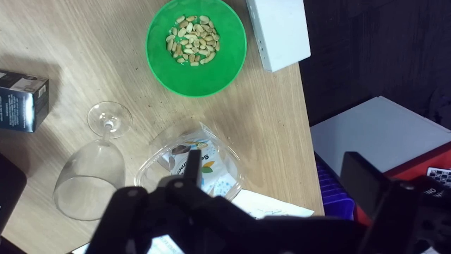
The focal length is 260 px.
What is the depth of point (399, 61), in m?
1.67
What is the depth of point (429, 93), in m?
1.86
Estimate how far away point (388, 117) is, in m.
1.55
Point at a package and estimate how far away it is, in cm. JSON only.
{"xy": [24, 88], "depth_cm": 38.1}
